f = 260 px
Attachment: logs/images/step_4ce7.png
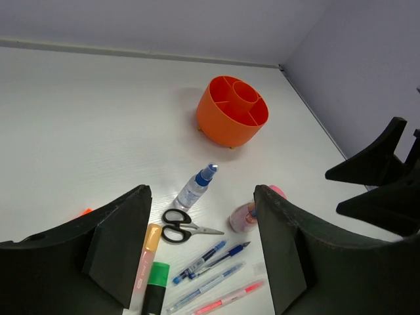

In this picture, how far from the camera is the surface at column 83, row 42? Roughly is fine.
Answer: around 0.58m
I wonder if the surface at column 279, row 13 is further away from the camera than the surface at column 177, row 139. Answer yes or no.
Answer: yes
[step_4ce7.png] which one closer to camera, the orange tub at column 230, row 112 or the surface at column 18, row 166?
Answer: the surface at column 18, row 166
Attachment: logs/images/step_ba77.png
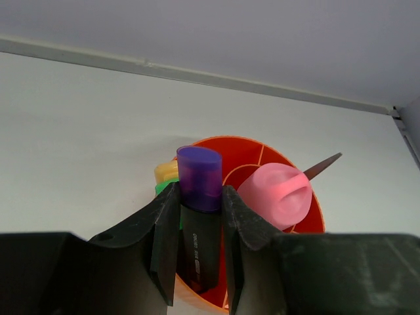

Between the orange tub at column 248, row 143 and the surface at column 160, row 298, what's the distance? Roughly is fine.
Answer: around 0.18m
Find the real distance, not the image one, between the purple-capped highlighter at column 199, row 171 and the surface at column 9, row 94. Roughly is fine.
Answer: around 0.29m
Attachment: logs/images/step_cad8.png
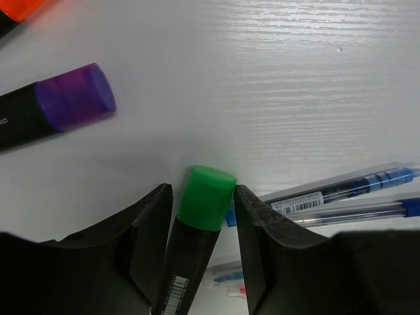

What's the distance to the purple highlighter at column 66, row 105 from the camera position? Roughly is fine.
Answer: around 0.13m
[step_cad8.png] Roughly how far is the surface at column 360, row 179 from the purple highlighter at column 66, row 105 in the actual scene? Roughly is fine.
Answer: around 0.16m
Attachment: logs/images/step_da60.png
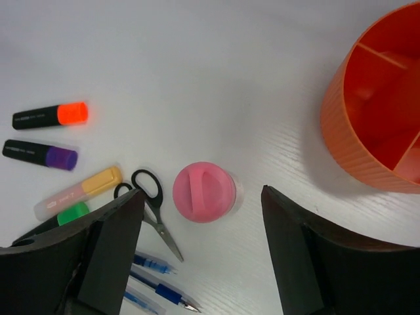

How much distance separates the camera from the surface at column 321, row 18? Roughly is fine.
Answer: around 0.31m
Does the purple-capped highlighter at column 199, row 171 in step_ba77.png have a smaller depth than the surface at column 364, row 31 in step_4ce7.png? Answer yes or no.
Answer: yes
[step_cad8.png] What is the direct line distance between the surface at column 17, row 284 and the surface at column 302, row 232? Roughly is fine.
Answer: around 0.07m
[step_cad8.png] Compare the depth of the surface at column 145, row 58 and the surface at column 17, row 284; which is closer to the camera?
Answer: the surface at column 17, row 284
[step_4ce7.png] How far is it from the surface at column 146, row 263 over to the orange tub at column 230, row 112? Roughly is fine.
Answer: around 0.34m
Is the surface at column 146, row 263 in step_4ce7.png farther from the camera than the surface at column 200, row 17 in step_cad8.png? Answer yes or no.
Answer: yes
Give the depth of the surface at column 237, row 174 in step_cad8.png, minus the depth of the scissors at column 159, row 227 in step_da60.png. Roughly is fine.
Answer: -0.15m
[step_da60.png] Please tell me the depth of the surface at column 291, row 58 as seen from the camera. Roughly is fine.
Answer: around 0.30m
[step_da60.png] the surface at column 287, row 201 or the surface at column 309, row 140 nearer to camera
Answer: the surface at column 287, row 201
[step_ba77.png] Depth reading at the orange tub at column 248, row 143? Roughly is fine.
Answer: around 0.24m
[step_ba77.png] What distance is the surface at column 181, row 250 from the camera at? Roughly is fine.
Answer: around 0.17m
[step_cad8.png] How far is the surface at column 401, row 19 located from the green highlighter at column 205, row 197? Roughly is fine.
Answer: around 0.14m
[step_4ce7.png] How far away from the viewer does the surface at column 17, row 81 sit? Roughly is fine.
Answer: around 0.45m
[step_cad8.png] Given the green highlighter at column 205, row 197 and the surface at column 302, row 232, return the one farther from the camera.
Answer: the green highlighter at column 205, row 197
